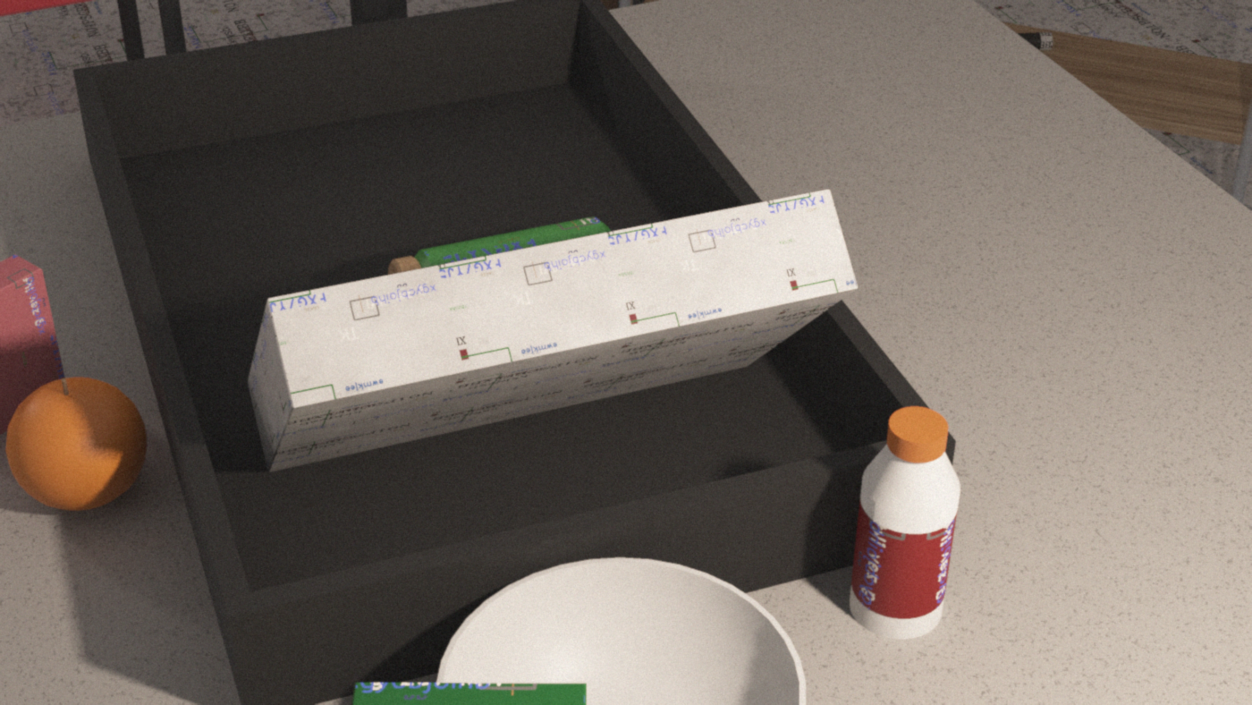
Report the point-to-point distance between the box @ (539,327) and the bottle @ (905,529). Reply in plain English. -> They're about 215mm apart.
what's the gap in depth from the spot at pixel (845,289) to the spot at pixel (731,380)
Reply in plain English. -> I'd say 178mm.
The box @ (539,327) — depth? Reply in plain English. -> Depth: 972mm.
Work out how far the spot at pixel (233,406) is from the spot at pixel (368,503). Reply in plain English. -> Roughly 130mm.
